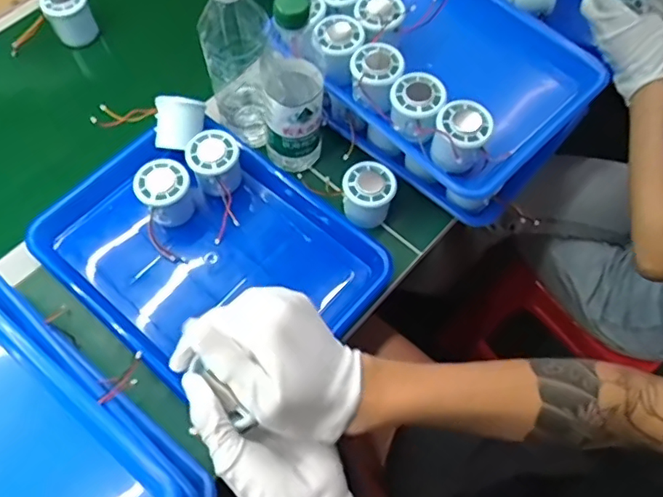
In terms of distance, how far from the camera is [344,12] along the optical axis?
638mm

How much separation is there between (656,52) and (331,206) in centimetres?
38.6

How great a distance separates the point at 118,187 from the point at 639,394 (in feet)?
1.806

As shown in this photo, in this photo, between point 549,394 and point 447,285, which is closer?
point 549,394

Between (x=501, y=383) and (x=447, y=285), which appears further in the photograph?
(x=447, y=285)

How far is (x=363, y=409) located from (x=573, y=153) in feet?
2.085

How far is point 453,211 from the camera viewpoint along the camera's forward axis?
61.7 centimetres

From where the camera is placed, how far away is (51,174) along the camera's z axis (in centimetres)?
103.2

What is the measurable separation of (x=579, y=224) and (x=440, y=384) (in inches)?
21.67

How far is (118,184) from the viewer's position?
0.641 metres

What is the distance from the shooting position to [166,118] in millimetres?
631

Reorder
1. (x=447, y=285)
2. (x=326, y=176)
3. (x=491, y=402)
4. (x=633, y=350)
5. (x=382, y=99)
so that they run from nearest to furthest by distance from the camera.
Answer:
(x=491, y=402)
(x=382, y=99)
(x=326, y=176)
(x=633, y=350)
(x=447, y=285)

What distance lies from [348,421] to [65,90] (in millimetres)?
884

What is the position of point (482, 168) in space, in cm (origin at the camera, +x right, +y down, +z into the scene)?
(15.7, -8.3, 58.3)

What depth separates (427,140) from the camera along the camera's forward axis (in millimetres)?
588

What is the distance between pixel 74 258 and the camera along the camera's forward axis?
0.622m

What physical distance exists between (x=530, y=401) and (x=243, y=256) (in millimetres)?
347

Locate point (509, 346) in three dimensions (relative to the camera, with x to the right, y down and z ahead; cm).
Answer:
(35.2, 19.5, 110.9)

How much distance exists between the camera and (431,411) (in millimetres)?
374

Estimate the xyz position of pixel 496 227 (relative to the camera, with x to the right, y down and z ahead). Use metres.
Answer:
(0.248, -0.032, 0.843)

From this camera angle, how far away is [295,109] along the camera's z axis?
22.32 inches

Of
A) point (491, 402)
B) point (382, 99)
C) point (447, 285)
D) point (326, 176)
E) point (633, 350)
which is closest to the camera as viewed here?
point (491, 402)

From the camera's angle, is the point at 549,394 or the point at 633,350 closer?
the point at 549,394
